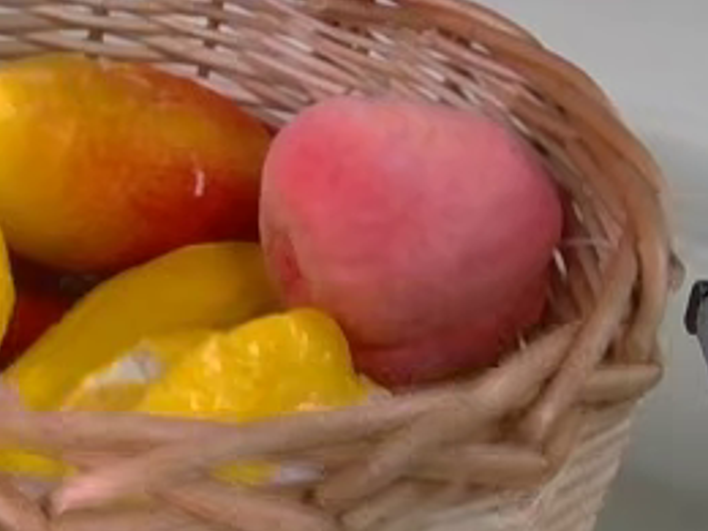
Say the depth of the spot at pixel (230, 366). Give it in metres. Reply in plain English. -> The spot at pixel (230, 366) has a depth from the camera of 0.20 m.
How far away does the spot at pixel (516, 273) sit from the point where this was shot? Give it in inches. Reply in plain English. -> The distance from the camera to the spot at pixel (516, 273) is 9 in.
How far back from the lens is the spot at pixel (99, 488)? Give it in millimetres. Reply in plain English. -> From the viewpoint of this photo, the spot at pixel (99, 488) is 125 mm away.
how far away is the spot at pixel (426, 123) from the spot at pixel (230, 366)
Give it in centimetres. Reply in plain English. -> The spot at pixel (230, 366) and the spot at pixel (426, 123) sit about 7 cm from each other.
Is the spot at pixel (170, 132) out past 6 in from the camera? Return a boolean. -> True
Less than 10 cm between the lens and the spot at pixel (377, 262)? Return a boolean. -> False
